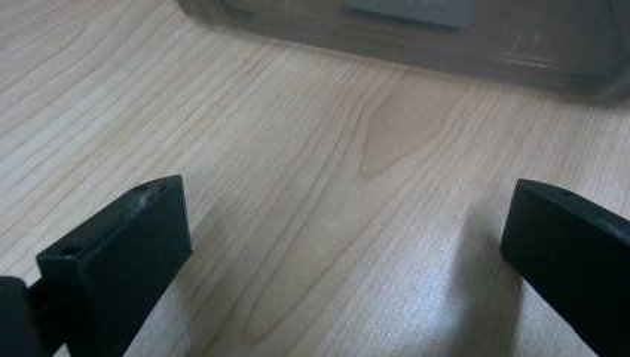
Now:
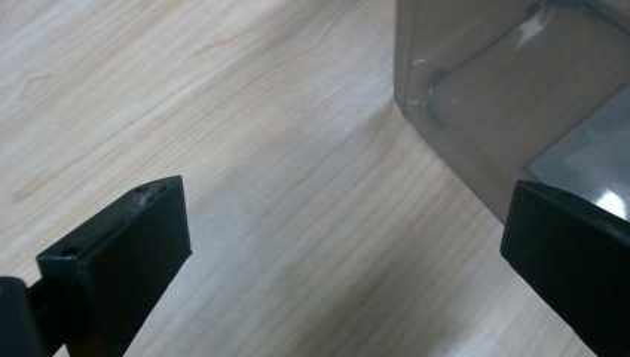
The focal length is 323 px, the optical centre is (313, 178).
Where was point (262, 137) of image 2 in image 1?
out of view
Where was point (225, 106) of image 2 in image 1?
out of view
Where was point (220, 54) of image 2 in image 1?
out of view
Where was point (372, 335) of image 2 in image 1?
hidden
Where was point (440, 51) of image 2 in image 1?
out of view
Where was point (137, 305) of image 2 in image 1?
on the gripper
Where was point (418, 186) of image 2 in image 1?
[137, 88]
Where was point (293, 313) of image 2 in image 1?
out of view
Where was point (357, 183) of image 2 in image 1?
[65, 94]
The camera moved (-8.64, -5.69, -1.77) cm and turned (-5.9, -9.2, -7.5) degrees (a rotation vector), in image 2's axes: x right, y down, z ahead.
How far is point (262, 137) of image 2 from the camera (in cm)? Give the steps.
Same point in image 1: out of view, so can't triangulate
Estimated depth ≈ 15.8 cm
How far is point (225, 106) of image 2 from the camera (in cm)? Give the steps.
Same point in image 1: out of view, so can't triangulate
Estimated depth ≈ 16.6 cm
